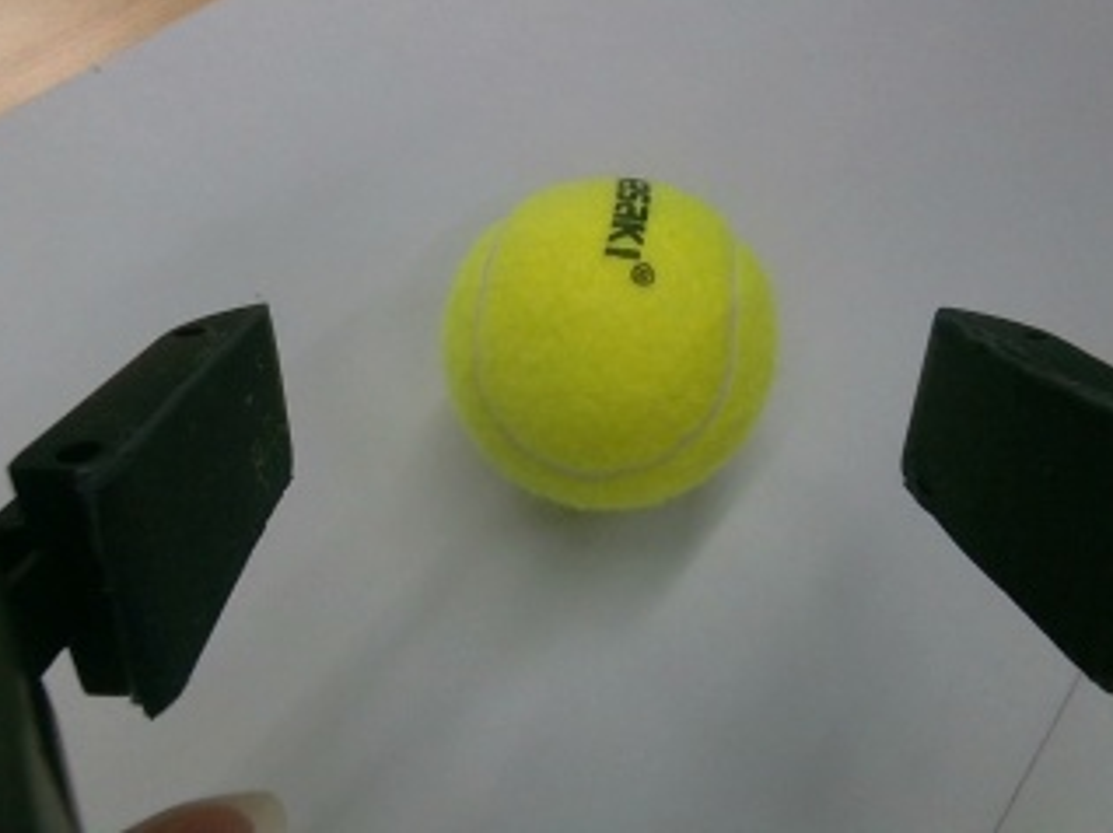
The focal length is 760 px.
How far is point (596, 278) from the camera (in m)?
0.126
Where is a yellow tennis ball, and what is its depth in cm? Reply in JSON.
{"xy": [607, 337], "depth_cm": 12.5}
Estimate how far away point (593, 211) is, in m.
0.133
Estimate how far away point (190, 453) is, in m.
0.078
